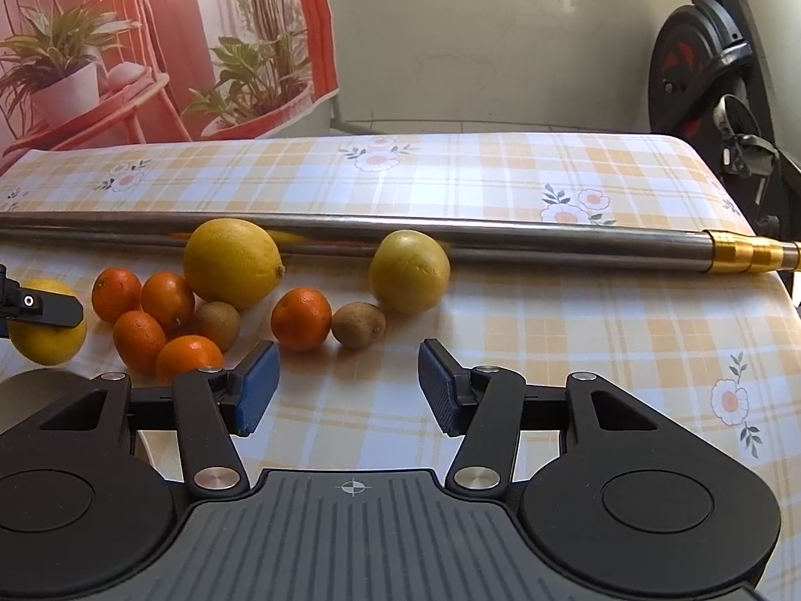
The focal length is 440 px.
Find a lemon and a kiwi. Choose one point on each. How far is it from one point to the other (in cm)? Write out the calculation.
Lemon: pixel (231, 260), depth ≈ 25.0 cm
Kiwi: pixel (360, 321), depth ≈ 23.2 cm
Gap across the image ≈ 8.0 cm
Depth gap = 25.0 − 23.2 = 1.8 cm
Distance = √(gap across the image² + depth gap²) = √(8.0² + 1.8²) = 8.2 cm
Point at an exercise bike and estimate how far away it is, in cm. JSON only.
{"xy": [708, 78], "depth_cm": 65.6}
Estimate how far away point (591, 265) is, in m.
0.251
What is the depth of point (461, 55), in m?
1.220
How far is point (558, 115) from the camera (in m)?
1.279
